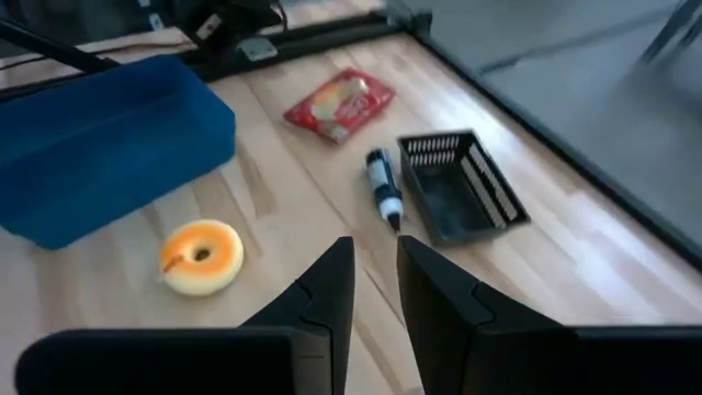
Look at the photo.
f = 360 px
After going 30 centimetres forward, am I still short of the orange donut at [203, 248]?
No.

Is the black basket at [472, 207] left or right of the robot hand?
right

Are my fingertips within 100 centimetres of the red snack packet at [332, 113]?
Yes.

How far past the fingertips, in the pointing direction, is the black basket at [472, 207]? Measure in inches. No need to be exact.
13

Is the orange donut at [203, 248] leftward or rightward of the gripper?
left

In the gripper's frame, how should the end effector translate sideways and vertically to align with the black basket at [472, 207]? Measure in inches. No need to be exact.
6 right / 5 down

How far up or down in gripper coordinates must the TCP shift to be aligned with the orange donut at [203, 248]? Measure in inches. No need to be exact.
5 down

